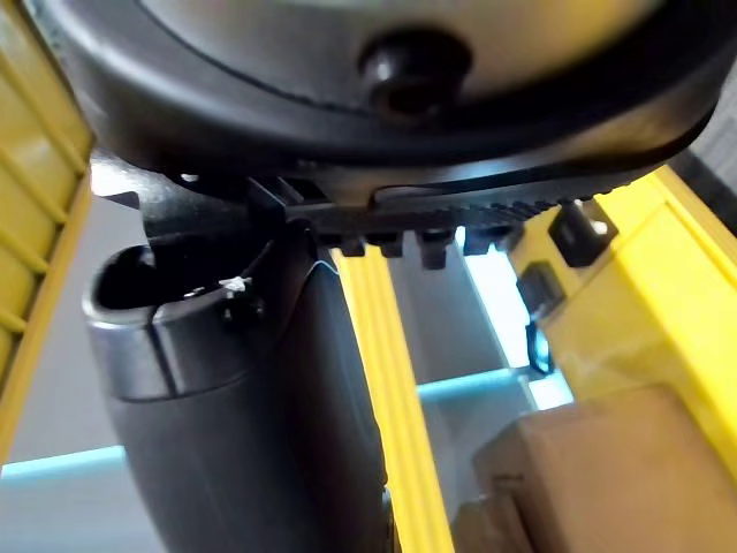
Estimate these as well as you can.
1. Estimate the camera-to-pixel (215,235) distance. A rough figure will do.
66 millimeters.
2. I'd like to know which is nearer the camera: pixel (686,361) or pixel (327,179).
Pixel (327,179).
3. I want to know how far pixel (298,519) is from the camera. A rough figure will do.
63 millimeters.
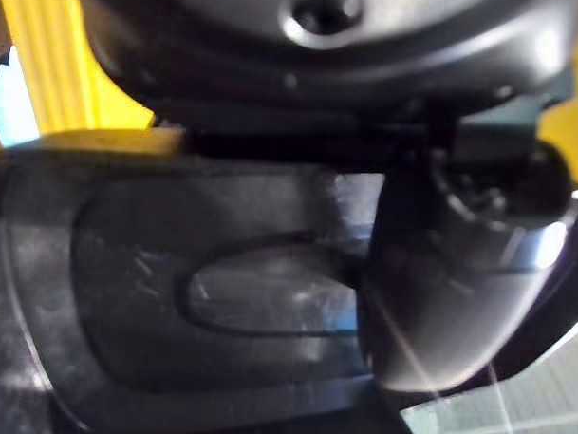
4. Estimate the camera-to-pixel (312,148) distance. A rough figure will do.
67 millimeters.
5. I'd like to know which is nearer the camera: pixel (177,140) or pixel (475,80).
Pixel (475,80).
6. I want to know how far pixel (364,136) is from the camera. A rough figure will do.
60 millimeters.
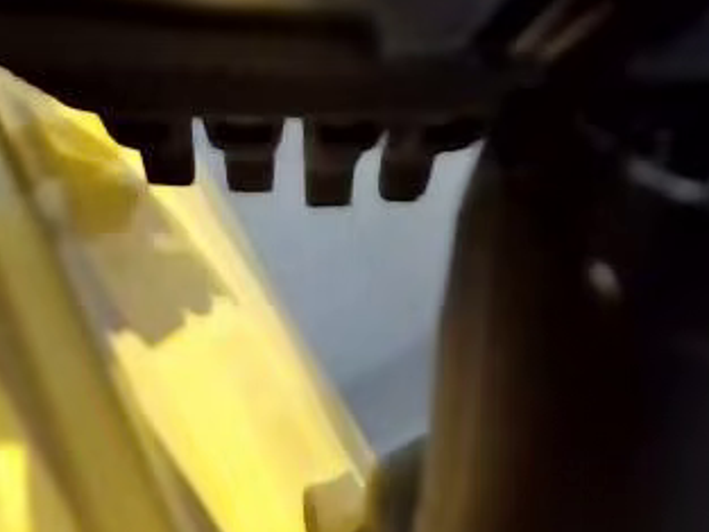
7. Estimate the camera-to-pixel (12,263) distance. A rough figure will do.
82 millimeters.
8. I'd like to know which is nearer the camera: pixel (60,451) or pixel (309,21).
Pixel (309,21).
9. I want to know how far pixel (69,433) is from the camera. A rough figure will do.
75 millimeters.
